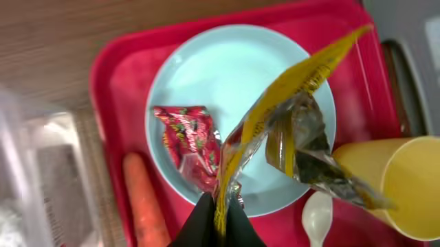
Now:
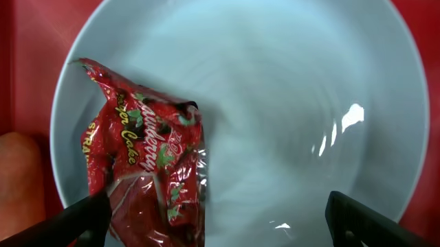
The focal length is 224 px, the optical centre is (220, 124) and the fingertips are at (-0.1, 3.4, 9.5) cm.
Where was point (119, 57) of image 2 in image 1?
[167, 99]
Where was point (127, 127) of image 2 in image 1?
[178, 131]
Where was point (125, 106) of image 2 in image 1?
[173, 123]
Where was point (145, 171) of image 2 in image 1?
[192, 153]
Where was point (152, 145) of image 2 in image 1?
[191, 138]
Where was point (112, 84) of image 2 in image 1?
[166, 114]
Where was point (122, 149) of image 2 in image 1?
[180, 142]
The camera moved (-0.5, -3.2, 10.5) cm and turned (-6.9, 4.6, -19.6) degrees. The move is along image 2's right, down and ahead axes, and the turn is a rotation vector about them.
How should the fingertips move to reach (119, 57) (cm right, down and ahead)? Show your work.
Match in image 1: (167, 99)
Lens distortion: small
Corrected for the turn = (167, 99) rotated by (6.9, -4.6, 19.6) degrees = (163, 50)
Disparity in x = 163 - 119 = 44 px
Pixels from centre = 163 - 220 = -57 px
Depth = (focal length · move right - pixels from centre · move ahead) / disparity = (224 · (-0.5) - (-57) · 10.5) / 44 = (-112 - (-598.5)) / 44 = 486.5 / 44 = 11.1 cm
Right of the camera = (x - centre x) · depth / focal length = (119 - 220) · 11.1 / 224 = -5.0 cm
Down from the camera = (y - centre y) · depth / focal length = (57 - 124) · 11.1 / 224 = -3.3 cm
From the fingertips = (right, down, depth) - fingertips = (-5.0, -3.3, 11.1) - (-0.1, 3.4, 9.5) = (-4.9, -6.7, 1.6) cm
If I closed now, would that point be between the fingertips? no
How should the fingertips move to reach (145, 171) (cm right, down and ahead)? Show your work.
Match in image 1: (192, 153)
Lens distortion: small
Corrected for the turn = (192, 153) rotated by (6.9, -4.6, 19.6) degrees = (170, 112)
Disparity in y = 112 - 171 = -59 px
Pixels from centre = 112 - 124 = -12 px
Depth = (focal length · move down - pixels from centre · move ahead) / disparity = (224 · (-3.2) - (-12) · 10.5) / (-59) = (-716.8 - (-126)) / (-59) = -590.8 / (-59) = 10.0 cm
Right of the camera = (x - centre x) · depth / focal length = (145 - 220) · 10.0 / 224 = -3.3 cm
Down from the camera = (y - centre y) · depth / focal length = (171 - 124) · 10.0 / 224 = 2.1 cm
From the fingertips = (right, down, depth) - fingertips = (-3.3, 2.1, 10.0) - (-0.1, 3.4, 9.5) = (-3.2, -1.3, 0.5) cm
If I closed now, would that point be between the fingertips? maybe
